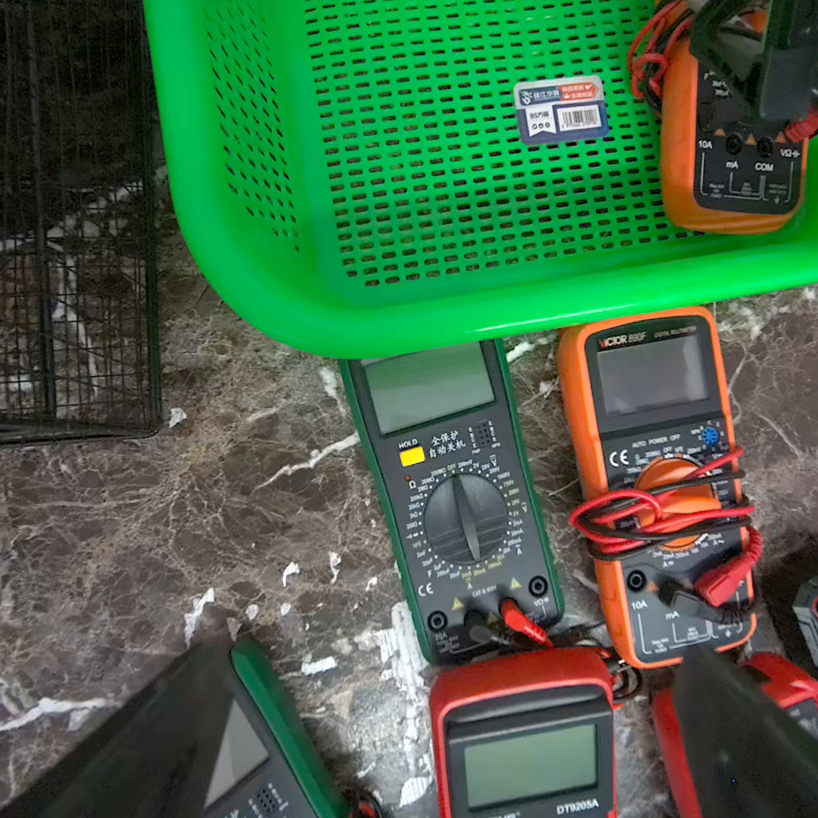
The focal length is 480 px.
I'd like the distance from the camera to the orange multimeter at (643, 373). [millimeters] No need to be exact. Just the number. 245
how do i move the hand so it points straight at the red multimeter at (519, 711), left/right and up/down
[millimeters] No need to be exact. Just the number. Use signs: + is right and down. (+32, +130)
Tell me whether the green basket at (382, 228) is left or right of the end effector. left
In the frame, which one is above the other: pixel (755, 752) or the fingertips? the fingertips
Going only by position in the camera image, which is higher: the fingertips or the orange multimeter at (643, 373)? the orange multimeter at (643, 373)
